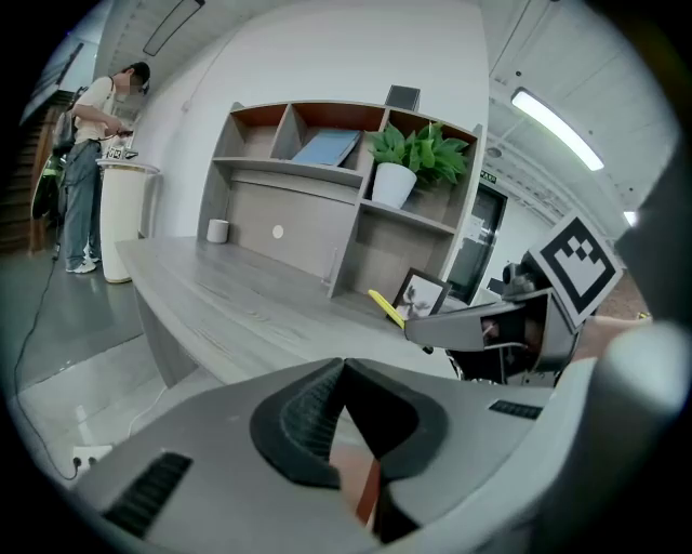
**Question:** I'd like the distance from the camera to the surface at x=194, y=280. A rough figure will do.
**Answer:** 29 centimetres

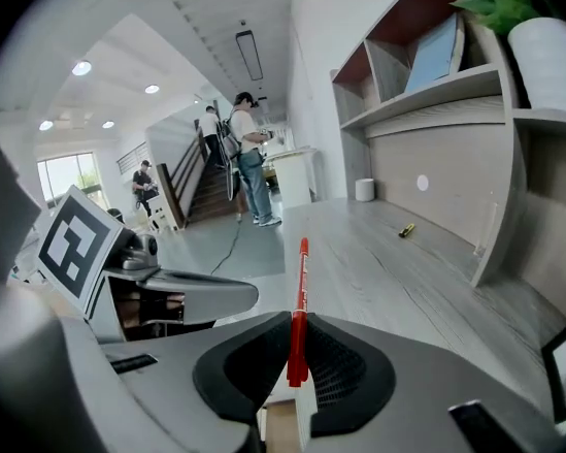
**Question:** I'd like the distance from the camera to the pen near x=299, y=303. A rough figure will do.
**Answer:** 12 centimetres

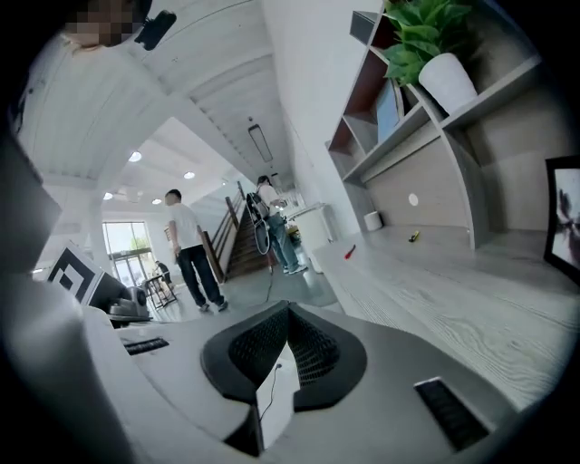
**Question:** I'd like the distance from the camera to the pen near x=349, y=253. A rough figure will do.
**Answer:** 52 centimetres

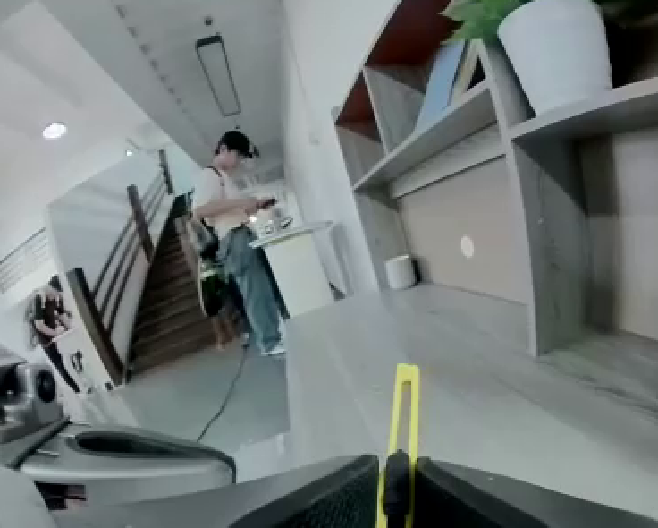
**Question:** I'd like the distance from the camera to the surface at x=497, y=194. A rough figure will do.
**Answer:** 43 centimetres

